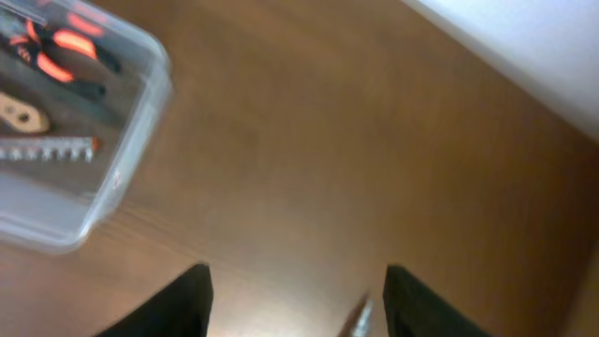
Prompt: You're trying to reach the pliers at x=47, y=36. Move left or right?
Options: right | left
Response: left

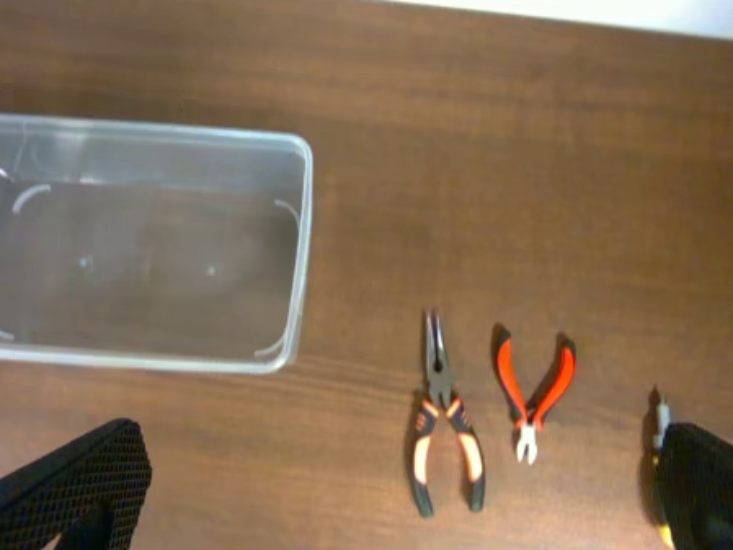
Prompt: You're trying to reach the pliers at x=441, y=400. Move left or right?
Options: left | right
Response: right

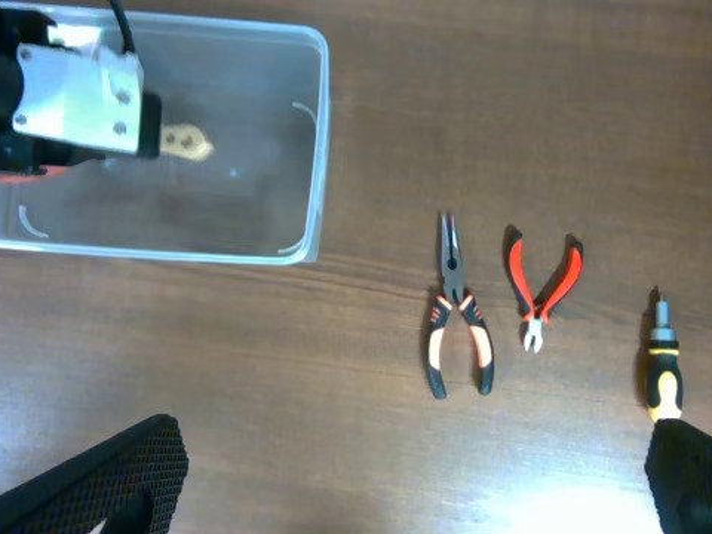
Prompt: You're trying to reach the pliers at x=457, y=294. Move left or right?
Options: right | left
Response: right

